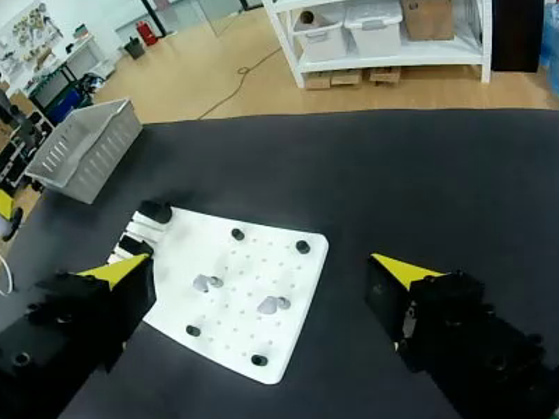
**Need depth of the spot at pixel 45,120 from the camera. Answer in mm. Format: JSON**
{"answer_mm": 2528}

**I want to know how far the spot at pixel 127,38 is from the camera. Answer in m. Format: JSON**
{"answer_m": 3.862}

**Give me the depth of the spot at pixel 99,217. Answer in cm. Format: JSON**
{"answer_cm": 47.0}

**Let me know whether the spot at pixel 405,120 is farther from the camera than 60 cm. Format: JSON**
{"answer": false}

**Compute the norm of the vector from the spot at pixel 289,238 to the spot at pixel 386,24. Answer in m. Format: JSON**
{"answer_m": 1.381}

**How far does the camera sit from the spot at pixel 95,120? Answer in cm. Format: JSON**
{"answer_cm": 65.4}

